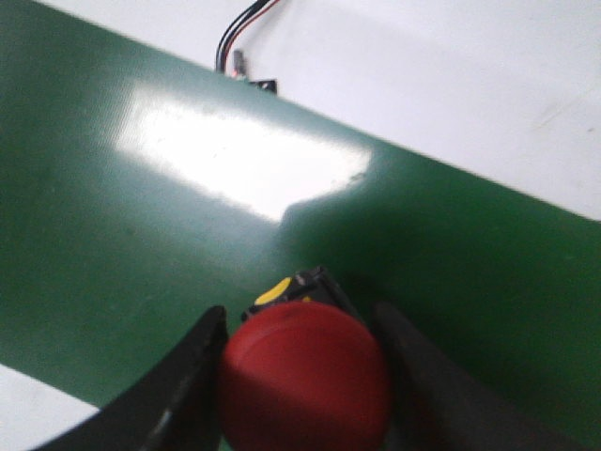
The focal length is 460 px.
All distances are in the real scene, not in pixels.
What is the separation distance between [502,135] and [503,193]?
0.281 ft

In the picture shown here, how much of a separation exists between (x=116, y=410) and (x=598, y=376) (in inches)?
7.53

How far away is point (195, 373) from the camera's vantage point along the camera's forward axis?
82 millimetres

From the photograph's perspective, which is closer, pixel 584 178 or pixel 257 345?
pixel 257 345

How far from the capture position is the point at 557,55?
262 mm

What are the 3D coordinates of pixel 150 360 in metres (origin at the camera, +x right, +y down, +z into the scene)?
(-0.062, 0.061, 0.196)

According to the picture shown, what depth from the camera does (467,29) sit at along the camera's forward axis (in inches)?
10.44

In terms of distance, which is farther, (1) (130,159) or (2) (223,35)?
(2) (223,35)

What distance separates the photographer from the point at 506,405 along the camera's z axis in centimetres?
7.2

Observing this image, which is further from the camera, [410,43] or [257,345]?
[410,43]

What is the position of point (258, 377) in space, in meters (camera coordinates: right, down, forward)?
(-0.007, 0.031, 0.087)

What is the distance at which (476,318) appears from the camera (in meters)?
0.190

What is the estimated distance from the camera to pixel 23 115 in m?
0.201

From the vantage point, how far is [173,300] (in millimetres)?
196

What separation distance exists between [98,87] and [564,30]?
0.817 ft

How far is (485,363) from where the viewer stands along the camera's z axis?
0.189 m

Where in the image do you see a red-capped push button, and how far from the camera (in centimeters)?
(305, 383), 8.6 centimeters

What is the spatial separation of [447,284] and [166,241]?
0.389 ft
